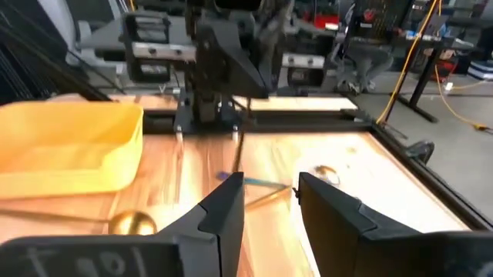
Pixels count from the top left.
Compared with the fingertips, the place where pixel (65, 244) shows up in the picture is lower.
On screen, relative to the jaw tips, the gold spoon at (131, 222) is lower.
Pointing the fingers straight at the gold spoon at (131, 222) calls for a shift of 15.5 cm to the left and 14.5 cm down.
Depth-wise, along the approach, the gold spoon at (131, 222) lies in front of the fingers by 14.8 cm.
